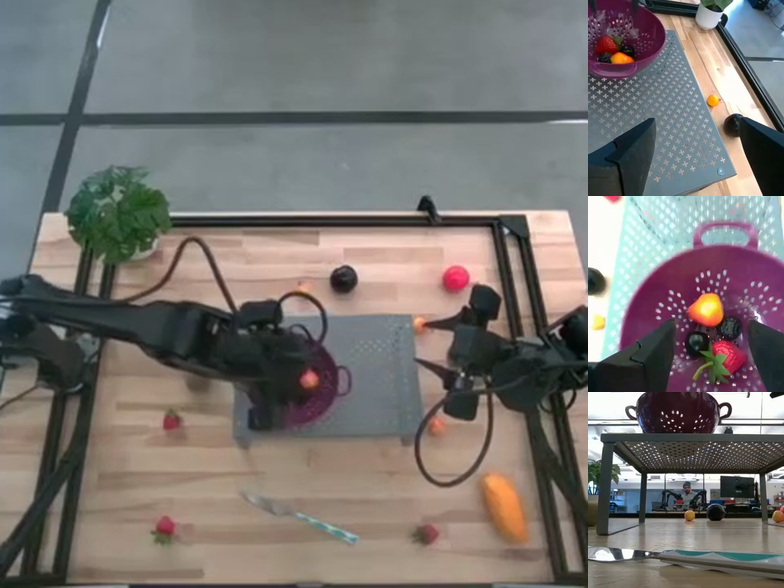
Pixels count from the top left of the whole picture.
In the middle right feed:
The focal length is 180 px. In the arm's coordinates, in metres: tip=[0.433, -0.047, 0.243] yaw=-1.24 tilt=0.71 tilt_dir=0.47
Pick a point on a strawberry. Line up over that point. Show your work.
Strawberry: pixel (727, 354)
Where the gripper would land: (714, 338)
Offset right in the picture ~ 0.011 m
Offset up in the picture ~ -0.014 m
Picture right, in the arm's axes = (cos(yaw), sin(yaw)) = (cos(-1.24), sin(-1.24)) = (0.325, -0.946)
Picture up, in the arm's axes = (-sin(yaw), cos(yaw)) = (0.946, 0.325)
Move = offset right * picture right + offset up * picture up = 0.011 * (0.325, -0.946) + (-0.014) * (0.946, 0.325) = (-0.010, -0.015) m
Goal = tip + move = (0.433, -0.047) + (-0.010, -0.015) = (0.423, -0.062) m
Distance to move = sqrt((-0.010)**2 + (-0.015)**2) = 0.018 m
Lined up before moving (within 0.02 m)? 0.018 < 0.02, so yes
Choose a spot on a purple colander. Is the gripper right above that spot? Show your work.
Purple colander: pixel (738, 310)
Where the gripper would land: (714, 338)
Offset right in the picture ~ 0.025 m
Offset up in the picture ~ 0.026 m
Picture right, in the arm's axes = (cos(yaw), sin(yaw)) = (cos(-1.24), sin(-1.24)) = (0.325, -0.946)
Picture up, in the arm's axes = (-sin(yaw), cos(yaw)) = (0.946, 0.325)
Move = offset right * picture right + offset up * picture up = 0.025 * (0.325, -0.946) + 0.026 * (0.946, 0.325) = (0.033, -0.015) m
Goal = tip + move = (0.433, -0.047) + (0.033, -0.015) = (0.466, -0.062) m
Distance to move = sqrt(0.033**2 + (-0.015)**2) = 0.036 m
Lined up (within 0.02 m)? 0.036 >= 0.02, so no
